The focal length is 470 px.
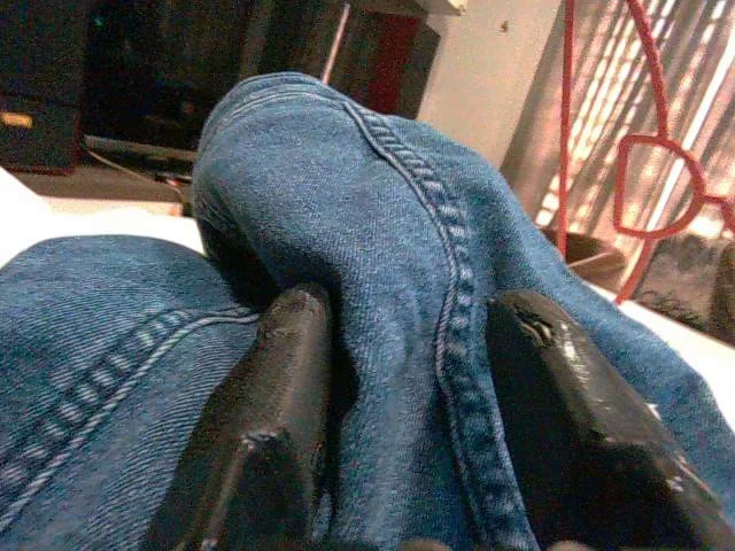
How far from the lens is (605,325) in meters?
0.127

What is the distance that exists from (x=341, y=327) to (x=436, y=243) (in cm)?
4.3

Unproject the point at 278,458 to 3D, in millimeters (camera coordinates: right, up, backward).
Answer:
(-12, -24, -60)

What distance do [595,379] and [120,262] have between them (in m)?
0.119

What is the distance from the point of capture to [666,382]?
0.385ft

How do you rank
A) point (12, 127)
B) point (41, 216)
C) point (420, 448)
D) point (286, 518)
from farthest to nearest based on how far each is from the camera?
point (12, 127)
point (41, 216)
point (420, 448)
point (286, 518)

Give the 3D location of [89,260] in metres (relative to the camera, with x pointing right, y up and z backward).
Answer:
(-0.077, 0.004, -0.125)

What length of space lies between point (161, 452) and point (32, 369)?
34mm

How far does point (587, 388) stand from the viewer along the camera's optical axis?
6.6 centimetres

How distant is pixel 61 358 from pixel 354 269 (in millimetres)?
65

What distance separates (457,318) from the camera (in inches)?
4.50

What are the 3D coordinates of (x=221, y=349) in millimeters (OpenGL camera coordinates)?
(-35, -17, -107)

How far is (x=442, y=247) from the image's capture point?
12.5 cm

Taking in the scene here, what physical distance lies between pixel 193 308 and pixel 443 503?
7.5 cm

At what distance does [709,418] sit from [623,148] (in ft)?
1.160

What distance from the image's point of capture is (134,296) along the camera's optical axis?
114 mm

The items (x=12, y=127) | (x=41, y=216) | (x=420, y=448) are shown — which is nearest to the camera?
(x=420, y=448)

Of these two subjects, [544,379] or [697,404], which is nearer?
[544,379]

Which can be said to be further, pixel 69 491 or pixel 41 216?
pixel 41 216

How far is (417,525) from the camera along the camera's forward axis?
91mm

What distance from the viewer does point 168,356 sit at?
0.339 feet

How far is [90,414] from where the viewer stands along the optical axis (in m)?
0.093
